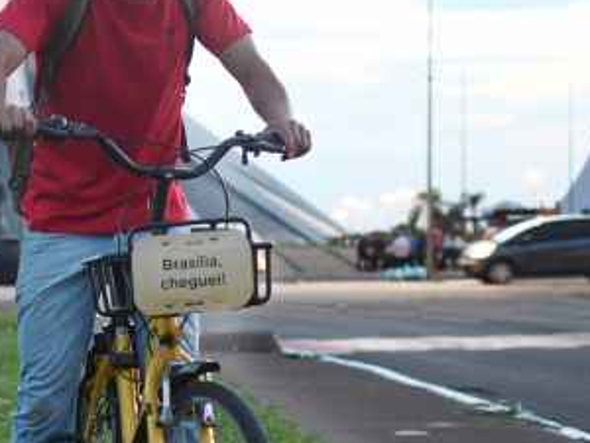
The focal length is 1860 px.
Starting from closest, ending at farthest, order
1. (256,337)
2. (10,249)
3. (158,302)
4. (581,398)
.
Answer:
(158,302) → (581,398) → (256,337) → (10,249)

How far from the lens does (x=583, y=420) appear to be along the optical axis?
10.7 metres

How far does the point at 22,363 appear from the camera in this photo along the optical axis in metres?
4.70

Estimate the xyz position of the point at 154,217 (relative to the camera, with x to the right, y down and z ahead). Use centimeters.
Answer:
(-32, -1, 430)

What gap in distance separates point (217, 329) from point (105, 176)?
1631 cm

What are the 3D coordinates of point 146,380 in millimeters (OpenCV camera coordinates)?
(-329, 354, 4123)

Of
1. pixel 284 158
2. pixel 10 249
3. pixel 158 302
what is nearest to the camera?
pixel 158 302

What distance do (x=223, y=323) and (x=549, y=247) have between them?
20690mm

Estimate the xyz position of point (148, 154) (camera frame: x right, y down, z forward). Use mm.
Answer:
(-355, -163, 4517)

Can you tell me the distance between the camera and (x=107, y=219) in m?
4.53

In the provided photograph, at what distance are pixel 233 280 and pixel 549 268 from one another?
1534 inches

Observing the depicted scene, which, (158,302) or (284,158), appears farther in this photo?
(284,158)

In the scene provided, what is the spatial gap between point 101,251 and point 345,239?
72.2 meters

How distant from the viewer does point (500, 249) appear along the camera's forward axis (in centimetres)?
4281

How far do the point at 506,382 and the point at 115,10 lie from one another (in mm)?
9390

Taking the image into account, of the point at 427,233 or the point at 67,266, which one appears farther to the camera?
the point at 427,233

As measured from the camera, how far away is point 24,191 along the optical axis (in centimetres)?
466

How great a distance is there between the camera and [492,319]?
24202 mm

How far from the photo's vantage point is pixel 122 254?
13.6 ft

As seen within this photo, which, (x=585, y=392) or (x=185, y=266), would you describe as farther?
(x=585, y=392)

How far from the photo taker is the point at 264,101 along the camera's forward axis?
4.68m

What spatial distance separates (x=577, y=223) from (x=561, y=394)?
3068 centimetres

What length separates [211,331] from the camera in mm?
20254
